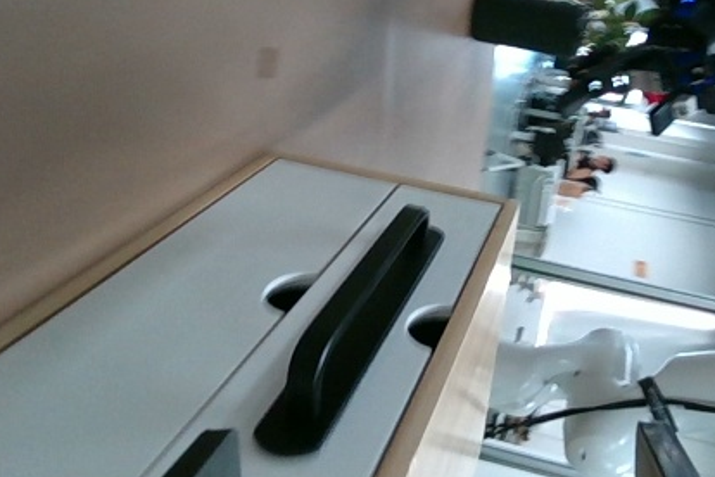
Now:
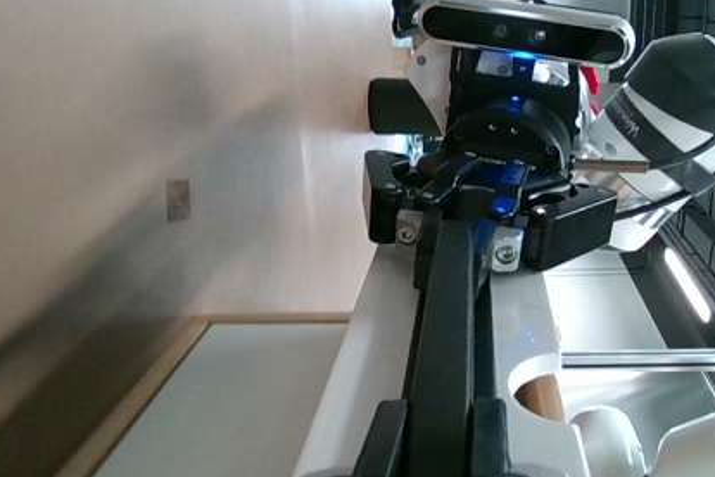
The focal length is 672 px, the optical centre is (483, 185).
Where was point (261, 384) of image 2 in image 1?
[296, 203]
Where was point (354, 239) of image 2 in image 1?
[429, 126]
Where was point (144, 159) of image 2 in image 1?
[243, 28]
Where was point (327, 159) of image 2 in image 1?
[413, 55]
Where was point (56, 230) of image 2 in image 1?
[174, 66]
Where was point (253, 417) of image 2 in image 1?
[283, 221]
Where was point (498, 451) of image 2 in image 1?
on the gripper
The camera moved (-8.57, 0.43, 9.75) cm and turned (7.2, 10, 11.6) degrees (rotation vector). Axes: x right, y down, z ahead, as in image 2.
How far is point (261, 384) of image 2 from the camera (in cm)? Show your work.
Match in image 1: (296, 203)
Lens distortion: small
With the camera's turn undone = (296, 203) rotated by (-7.2, -10, -11.6) degrees = (176, 345)
Disparity in x = 176 − 261 = -85 px
Pixels from centre = 176 − 483 = -307 px
Depth = (focal length × move right − pixels from centre × move ahead) ÷ disparity = (672 × (-8.57) − (-307) × 9.75) ÷ (-85) = (-5759.04 − (-2993.25)) ÷ (-85) = -2765.79 ÷ (-85) = 32.5 cm
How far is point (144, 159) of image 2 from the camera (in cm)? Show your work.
Match in image 1: (243, 28)
Lens distortion: small
With the camera's turn undone = (243, 28) rotated by (-7.2, -10, -11.6) degrees = (86, 172)
Disparity in x = 86 − 144 = -58 px
Pixels from centre = 86 − 483 = -397 px
Depth = (focal length × move right − pixels from centre × move ahead) ÷ disparity = (672 × (-8.57) − (-397) × 9.75) ÷ (-58) = (-5759.04 − (-3870.75)) ÷ (-58) = -1888.29 ÷ (-58) = 32.6 cm
